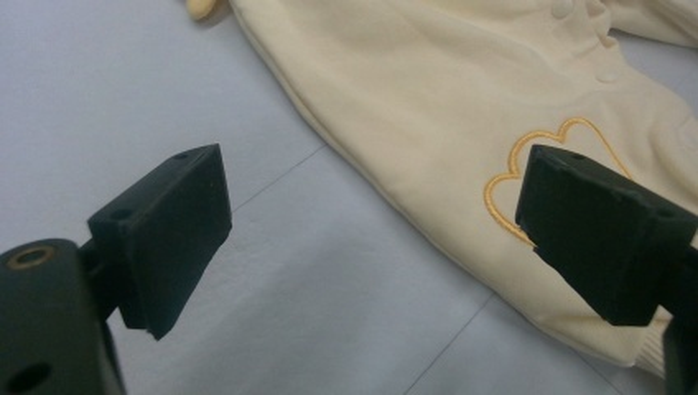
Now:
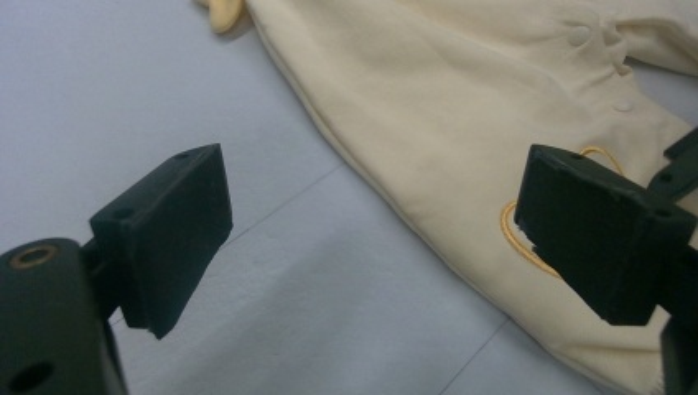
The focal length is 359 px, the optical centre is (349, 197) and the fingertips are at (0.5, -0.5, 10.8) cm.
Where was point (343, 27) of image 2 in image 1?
[321, 7]
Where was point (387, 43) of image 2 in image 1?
[366, 22]
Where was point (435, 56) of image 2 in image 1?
[415, 34]
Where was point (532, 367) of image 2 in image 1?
[518, 341]
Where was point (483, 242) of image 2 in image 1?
[466, 218]
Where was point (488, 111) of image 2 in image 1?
[469, 86]
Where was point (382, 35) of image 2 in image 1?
[361, 14]
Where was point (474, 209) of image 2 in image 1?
[457, 185]
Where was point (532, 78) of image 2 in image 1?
[515, 52]
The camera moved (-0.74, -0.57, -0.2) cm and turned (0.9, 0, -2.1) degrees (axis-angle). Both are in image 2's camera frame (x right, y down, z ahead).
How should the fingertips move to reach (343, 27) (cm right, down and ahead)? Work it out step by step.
Same point in image 1: (321, 7)
Lens distortion: small
Without the rotation = (321, 7) rotated by (-0.9, 0, 2.1) degrees = (328, 13)
Shift in x = 328 - 343 = -15 px
Pixels from centre = 328 - 349 = -21 px
Depth = (focal length * move right - pixels from centre * move ahead) / shift = (359 * (-0.74) - (-21) * (-0.2)) / (-15) = (-265.66 - 4.2) / (-15) = -269.86 / (-15) = 18.0 cm
Right of the camera = (x - centre x) * depth / focal length = (343 - 349) * 18.0 / 359 = -0.3 cm
Down from the camera = (y - centre y) * depth / focal length = (27 - 197) * 18.0 / 359 = -8.5 cm
Offset = (right, down, depth) - fingertips = (-0.3, -8.5, 18.0) - (0.5, -0.5, 10.8) = (-0.8, -8.0, 7.2) cm
Between the fingers? no
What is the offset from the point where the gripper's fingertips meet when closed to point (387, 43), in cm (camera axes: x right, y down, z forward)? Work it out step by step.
Same point in image 1: (366, 22)
Lens distortion: small
Without the rotation = (366, 22) rotated by (-0.9, 0, 2.1) degrees = (372, 30)
Shift in x = 372 - 387 = -15 px
Pixels from centre = 372 - 349 = 23 px
Depth = (focal length * move right - pixels from centre * move ahead) / shift = (359 * (-0.74) - 23 * (-0.2)) / (-15) = (-265.66 - (-4.6)) / (-15) = -261.06 / (-15) = 17.4 cm
Right of the camera = (x - centre x) * depth / focal length = (387 - 349) * 17.4 / 359 = 1.8 cm
Down from the camera = (y - centre y) * depth / focal length = (43 - 197) * 17.4 / 359 = -7.5 cm
Offset = (right, down, depth) - fingertips = (1.8, -7.5, 17.4) - (0.5, -0.5, 10.8) = (1.3, -7.0, 6.6) cm
Between the fingers? no
